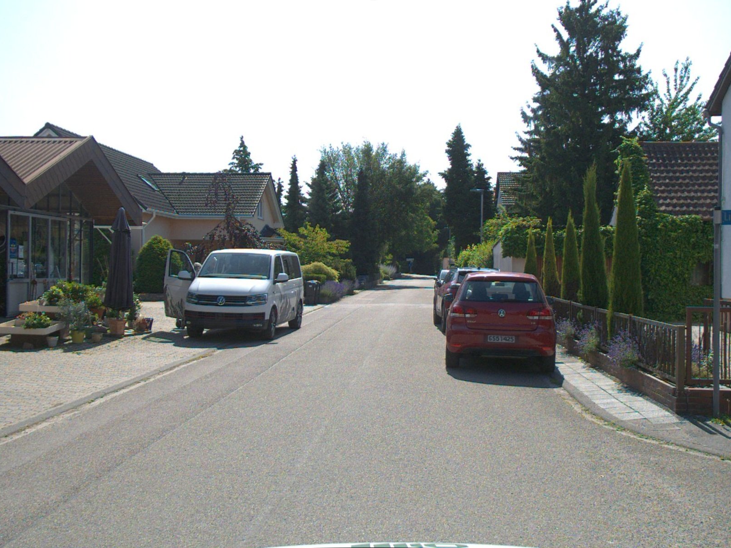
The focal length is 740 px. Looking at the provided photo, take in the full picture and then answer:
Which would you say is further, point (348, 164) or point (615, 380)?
point (348, 164)

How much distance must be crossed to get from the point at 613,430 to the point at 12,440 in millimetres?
6032

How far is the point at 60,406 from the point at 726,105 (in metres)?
15.5

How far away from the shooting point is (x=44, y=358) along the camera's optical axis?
12.8 metres

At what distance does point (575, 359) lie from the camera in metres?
12.8

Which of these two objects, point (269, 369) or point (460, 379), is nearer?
point (460, 379)

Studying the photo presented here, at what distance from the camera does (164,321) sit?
781 inches

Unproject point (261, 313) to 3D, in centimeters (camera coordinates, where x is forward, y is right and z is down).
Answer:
(1559, -221, 79)

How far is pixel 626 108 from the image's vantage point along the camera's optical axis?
47482 millimetres

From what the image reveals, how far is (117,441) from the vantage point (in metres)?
6.96

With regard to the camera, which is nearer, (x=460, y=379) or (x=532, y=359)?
(x=460, y=379)

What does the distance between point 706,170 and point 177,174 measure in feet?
96.7

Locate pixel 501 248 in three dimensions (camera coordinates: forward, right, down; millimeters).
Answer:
(26821, 4963, -881)

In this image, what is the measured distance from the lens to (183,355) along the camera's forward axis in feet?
44.3

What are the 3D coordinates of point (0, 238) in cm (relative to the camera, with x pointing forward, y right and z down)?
(2258, -1115, -104)

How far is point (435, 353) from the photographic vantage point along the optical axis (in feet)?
44.5

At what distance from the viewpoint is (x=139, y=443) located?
6.83 metres

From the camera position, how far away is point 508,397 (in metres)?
9.25

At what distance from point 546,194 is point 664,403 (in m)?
41.6

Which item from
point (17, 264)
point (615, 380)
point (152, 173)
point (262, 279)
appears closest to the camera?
point (615, 380)

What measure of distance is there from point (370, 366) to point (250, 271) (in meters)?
8.12

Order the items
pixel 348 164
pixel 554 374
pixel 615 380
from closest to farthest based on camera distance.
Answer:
pixel 615 380
pixel 554 374
pixel 348 164

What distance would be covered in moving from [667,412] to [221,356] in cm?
796
